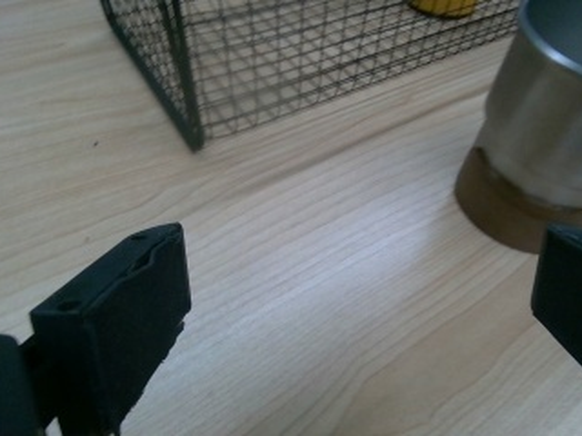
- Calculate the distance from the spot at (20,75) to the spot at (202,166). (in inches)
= 5.4
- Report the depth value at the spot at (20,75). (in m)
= 0.246
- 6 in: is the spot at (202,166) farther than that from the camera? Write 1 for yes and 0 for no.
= 1
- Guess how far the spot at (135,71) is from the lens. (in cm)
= 25.0
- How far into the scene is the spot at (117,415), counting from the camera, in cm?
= 6.6
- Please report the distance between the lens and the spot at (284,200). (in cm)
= 19.0
